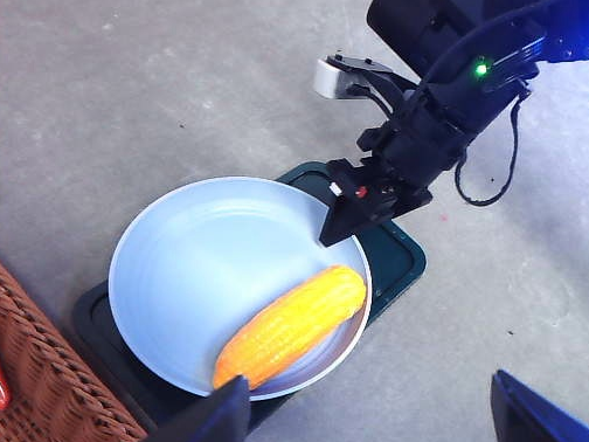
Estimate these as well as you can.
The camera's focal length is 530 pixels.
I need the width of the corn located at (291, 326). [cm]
4.6 cm
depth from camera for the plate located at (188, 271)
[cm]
44.6 cm
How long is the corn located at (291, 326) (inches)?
5.4 in
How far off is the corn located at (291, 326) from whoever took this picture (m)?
0.397 m
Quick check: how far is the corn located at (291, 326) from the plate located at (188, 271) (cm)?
11.3 cm
